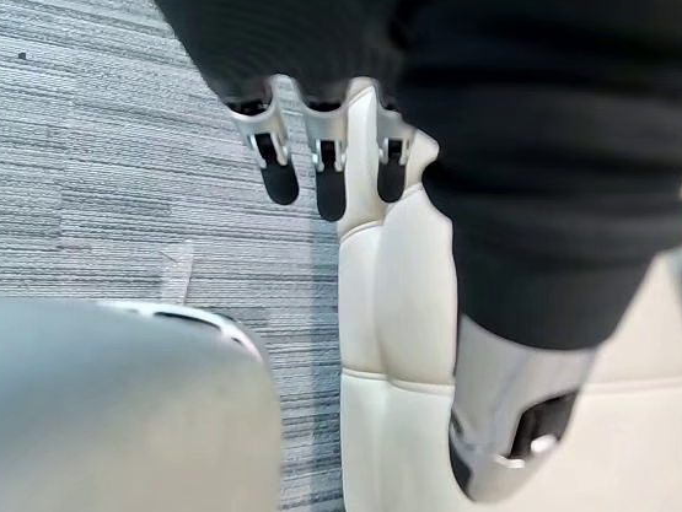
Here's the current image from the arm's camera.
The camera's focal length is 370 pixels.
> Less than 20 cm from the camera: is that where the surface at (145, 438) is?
Yes.
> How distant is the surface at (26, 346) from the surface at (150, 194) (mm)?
I'd say 508 mm.
